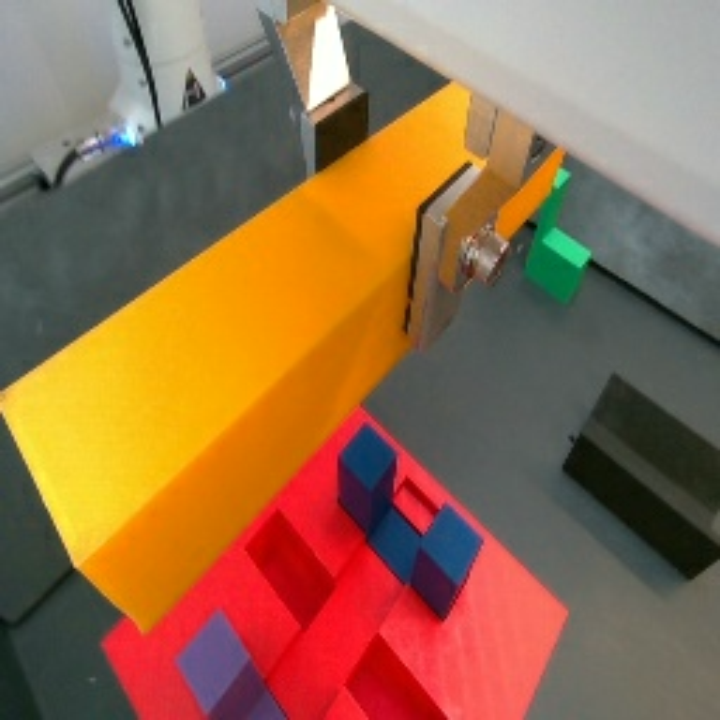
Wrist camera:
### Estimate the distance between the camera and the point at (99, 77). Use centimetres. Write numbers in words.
seventy-one centimetres

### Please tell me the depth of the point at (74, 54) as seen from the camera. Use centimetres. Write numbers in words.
sixty-seven centimetres

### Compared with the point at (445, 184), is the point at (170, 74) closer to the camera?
nope

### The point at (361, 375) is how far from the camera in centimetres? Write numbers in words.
fourteen centimetres

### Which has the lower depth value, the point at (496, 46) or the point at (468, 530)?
the point at (496, 46)

